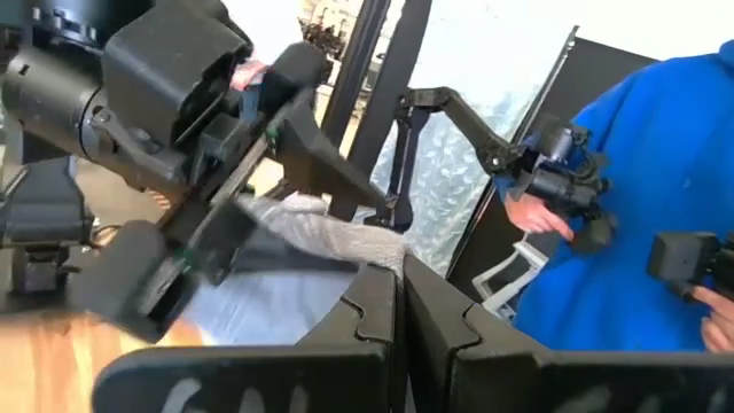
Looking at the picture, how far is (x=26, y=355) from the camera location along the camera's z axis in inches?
17.32

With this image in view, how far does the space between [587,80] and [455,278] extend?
146.7 centimetres

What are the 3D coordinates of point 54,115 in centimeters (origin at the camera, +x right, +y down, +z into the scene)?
(-16.5, -5.0, 19.2)

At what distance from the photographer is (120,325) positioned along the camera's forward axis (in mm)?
156

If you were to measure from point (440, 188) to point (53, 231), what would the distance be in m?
2.412

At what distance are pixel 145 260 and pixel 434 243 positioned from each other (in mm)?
2664

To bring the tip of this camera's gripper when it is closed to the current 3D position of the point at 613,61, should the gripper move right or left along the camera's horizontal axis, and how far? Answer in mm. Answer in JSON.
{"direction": "right", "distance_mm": 1234}

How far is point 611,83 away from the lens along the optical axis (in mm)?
1888

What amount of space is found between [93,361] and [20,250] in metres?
0.173

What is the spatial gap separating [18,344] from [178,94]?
0.499 metres

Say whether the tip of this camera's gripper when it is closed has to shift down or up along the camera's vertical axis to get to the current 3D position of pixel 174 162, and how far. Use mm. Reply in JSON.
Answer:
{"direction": "up", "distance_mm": 43}

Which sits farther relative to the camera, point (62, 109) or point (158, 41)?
point (62, 109)

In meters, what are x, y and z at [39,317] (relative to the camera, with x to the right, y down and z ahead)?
(-0.439, 0.143, 0.488)

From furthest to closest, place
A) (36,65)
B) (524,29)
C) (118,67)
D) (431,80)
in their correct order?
1. (431,80)
2. (524,29)
3. (36,65)
4. (118,67)

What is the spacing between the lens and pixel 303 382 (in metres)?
0.034

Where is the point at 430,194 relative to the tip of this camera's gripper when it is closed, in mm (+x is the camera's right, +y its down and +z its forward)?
(439, -132, 2640)

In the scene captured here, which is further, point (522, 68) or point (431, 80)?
point (431, 80)

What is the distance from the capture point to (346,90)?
1.943 feet

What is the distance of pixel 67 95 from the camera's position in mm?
190

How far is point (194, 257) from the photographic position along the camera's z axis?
17.1 cm

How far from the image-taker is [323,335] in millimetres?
62

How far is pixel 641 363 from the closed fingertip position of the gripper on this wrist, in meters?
0.077

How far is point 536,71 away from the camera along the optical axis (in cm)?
213.0

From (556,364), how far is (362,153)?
111.32 inches

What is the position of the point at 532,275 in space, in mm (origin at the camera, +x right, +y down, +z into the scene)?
(701, 284, 1590)

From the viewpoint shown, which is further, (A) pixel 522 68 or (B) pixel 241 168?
(A) pixel 522 68

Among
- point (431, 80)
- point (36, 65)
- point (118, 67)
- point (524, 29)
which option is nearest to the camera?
point (118, 67)
